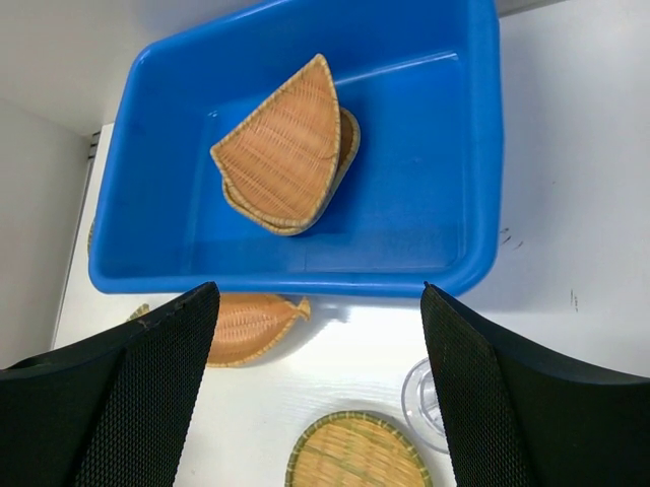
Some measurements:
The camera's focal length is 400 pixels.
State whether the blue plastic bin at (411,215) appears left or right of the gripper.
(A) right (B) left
(A)
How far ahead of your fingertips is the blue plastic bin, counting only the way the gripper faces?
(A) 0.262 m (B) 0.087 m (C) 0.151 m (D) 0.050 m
(A)
